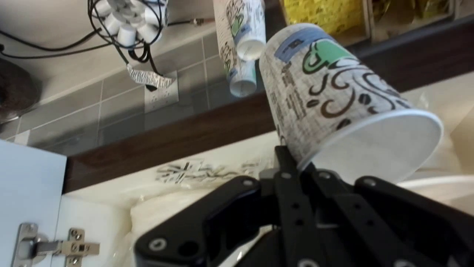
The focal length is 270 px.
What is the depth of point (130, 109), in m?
0.896
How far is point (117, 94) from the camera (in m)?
0.946
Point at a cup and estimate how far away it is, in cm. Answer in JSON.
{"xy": [351, 129], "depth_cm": 12.6}
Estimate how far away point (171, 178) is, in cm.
38.2
